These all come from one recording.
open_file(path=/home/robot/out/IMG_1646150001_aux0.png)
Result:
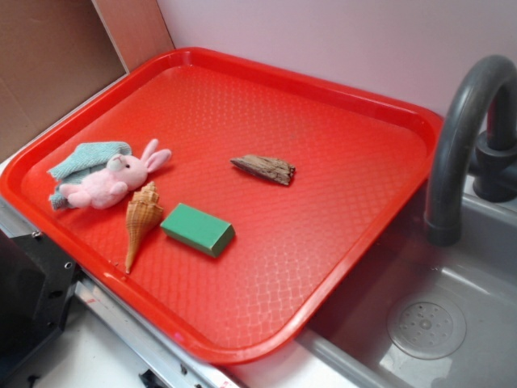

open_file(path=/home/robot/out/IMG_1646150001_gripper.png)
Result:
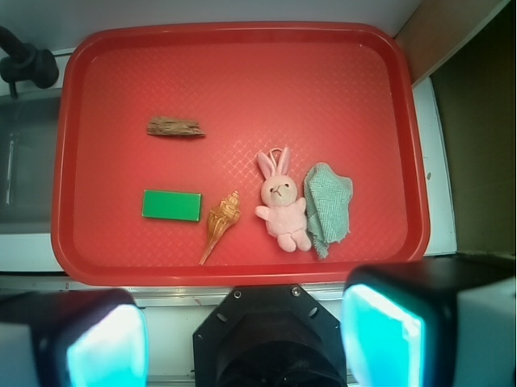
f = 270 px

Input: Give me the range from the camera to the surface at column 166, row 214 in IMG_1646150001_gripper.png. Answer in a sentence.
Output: The surface at column 166, row 214 in IMG_1646150001_gripper.png sits 27.8cm from the camera.
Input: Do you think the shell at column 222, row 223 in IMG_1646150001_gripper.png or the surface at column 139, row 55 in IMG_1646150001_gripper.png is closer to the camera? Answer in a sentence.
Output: Of the two, the shell at column 222, row 223 in IMG_1646150001_gripper.png and the surface at column 139, row 55 in IMG_1646150001_gripper.png, the one nearest the camera is the shell at column 222, row 223 in IMG_1646150001_gripper.png.
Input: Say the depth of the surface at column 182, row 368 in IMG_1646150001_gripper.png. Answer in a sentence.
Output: From the look of it, the surface at column 182, row 368 in IMG_1646150001_gripper.png is 27.1cm from the camera.
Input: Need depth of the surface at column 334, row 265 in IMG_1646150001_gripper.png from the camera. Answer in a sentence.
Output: The distance from the camera to the surface at column 334, row 265 in IMG_1646150001_gripper.png is 28.4cm.
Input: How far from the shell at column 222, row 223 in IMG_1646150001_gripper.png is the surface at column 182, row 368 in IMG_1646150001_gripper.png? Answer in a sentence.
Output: The segment joining the surface at column 182, row 368 in IMG_1646150001_gripper.png and the shell at column 222, row 223 in IMG_1646150001_gripper.png has a length of 16.1cm.
